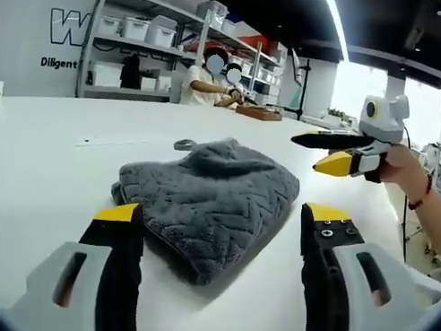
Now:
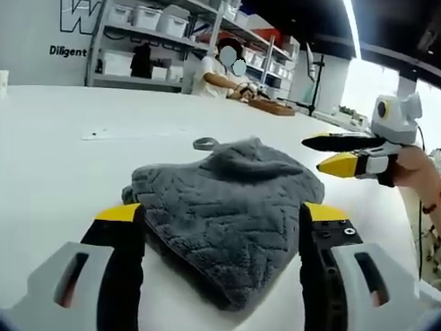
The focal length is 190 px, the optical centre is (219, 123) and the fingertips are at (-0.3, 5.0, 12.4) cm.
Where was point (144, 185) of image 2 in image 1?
[128, 178]
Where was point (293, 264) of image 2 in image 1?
[268, 250]
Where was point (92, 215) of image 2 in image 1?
[90, 215]
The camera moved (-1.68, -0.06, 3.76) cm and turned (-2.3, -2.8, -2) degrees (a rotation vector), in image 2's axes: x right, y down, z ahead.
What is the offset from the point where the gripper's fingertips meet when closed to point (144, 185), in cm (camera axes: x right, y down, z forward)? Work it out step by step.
In image 1: (128, 178)
Lens distortion: too large to triangulate
Estimated depth ≈ 18.6 cm
Right of the camera ≈ -8.2 cm
Down from the camera ≈ 6.6 cm
Offset = (right, down, depth) - fingertips = (-8.2, 6.6, 18.6) - (-0.3, 5.0, 12.4) = (-7.9, 1.6, 6.2) cm
If I closed now, would that point be between the fingertips? no
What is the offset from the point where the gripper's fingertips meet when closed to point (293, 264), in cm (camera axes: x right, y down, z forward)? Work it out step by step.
In image 1: (268, 250)
Lens distortion: too large to triangulate
Estimated depth ≈ 15.7 cm
Right of the camera ≈ 8.2 cm
Down from the camera ≈ 15.7 cm
Offset = (right, down, depth) - fingertips = (8.2, 15.7, 15.7) - (-0.3, 5.0, 12.4) = (8.5, 10.7, 3.3) cm
If I closed now, would that point be between the fingertips? no
